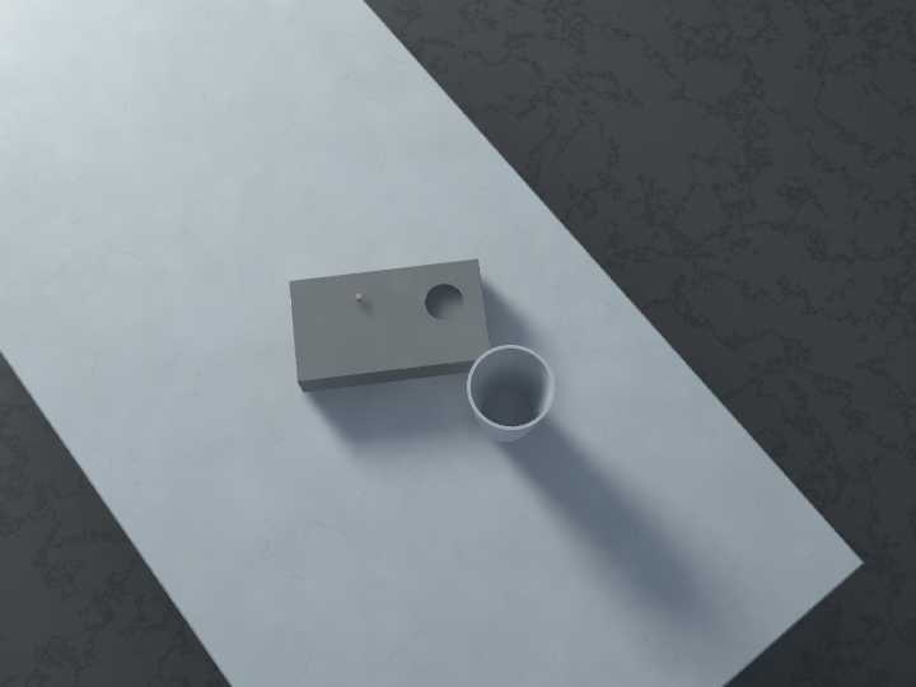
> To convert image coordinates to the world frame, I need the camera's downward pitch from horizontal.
Approximately 73°
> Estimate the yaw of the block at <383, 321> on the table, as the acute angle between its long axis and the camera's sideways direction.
Approximately 7°
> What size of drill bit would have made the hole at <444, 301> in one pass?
Approximately 3.7 cm
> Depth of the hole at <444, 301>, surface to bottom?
Approximately 0.9 cm
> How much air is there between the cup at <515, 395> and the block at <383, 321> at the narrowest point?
Approximately 1.6 cm
